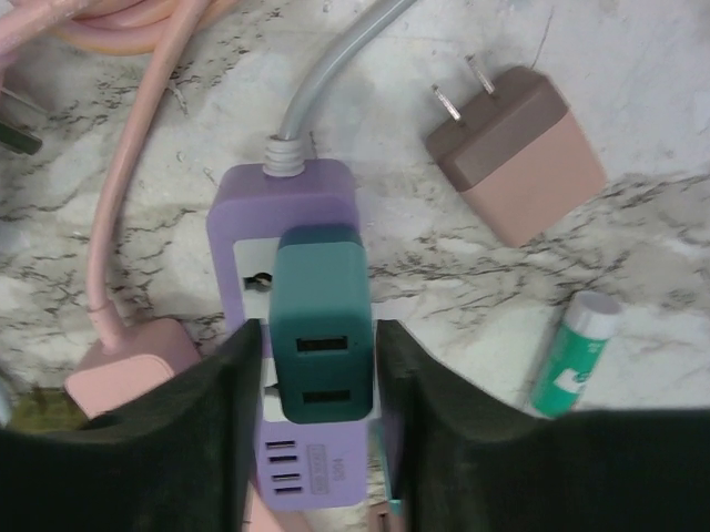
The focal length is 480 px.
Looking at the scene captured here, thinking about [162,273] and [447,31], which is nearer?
[447,31]

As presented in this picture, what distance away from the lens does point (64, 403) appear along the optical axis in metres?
0.206

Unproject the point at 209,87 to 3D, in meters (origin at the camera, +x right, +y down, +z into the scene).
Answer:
(-0.048, -0.059, 0.157)

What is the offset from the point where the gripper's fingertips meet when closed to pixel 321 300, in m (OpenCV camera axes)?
(0.002, -0.011, -0.028)

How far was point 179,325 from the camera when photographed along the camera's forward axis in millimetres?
200

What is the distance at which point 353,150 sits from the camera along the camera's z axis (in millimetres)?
172

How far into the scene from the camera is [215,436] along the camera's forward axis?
0.081m

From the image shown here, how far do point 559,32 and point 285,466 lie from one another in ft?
0.646

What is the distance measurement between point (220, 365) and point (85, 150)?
11.0 cm

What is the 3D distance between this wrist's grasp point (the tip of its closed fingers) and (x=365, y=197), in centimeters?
5.7

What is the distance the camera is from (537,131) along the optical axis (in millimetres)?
145

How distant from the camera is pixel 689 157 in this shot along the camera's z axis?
183 millimetres

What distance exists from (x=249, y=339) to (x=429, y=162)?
0.096 meters

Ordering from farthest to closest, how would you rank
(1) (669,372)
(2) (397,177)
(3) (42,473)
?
(1) (669,372), (2) (397,177), (3) (42,473)

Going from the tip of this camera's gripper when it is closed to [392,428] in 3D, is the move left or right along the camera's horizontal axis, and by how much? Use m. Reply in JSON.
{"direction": "right", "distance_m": 0.018}

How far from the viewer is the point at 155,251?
0.186m

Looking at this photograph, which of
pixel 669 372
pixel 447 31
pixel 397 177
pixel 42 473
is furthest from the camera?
pixel 669 372

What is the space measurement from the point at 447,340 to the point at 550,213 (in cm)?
8.0

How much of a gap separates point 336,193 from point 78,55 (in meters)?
0.094

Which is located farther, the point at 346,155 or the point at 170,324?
the point at 170,324

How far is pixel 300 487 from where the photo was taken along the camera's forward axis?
216 millimetres

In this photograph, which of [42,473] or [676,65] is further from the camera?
[676,65]

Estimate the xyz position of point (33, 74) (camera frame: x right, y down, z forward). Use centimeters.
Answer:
(-10.3, -6.2, 15.1)

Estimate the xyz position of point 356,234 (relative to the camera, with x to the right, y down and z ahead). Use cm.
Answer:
(0.0, -1.0, 14.7)

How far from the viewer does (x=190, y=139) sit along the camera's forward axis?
0.542ft

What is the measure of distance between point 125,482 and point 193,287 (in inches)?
5.96

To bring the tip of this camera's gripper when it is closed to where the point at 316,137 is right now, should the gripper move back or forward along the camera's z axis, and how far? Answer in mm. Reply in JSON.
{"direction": "forward", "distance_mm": 20}
